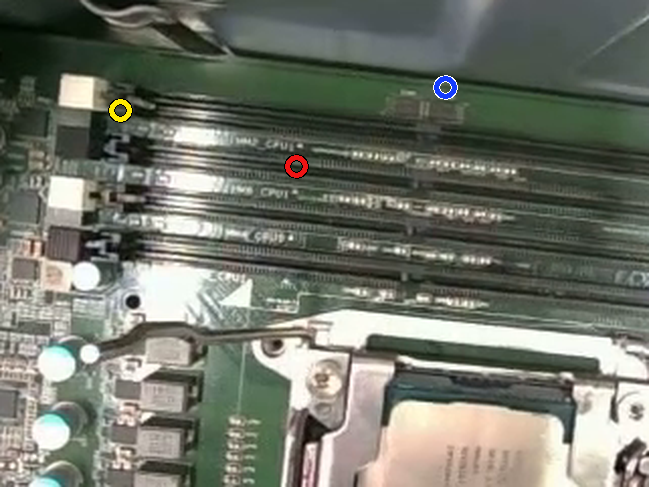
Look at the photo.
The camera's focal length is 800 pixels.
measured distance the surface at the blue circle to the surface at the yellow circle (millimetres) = 69
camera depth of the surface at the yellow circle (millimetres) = 173
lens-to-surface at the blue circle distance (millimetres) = 177
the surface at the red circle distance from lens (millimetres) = 181
